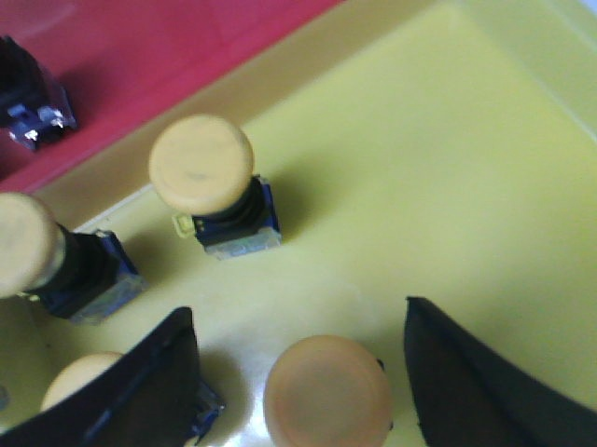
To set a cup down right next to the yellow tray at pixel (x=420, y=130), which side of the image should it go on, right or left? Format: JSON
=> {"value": "right"}
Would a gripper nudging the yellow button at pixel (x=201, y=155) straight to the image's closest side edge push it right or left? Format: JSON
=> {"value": "left"}
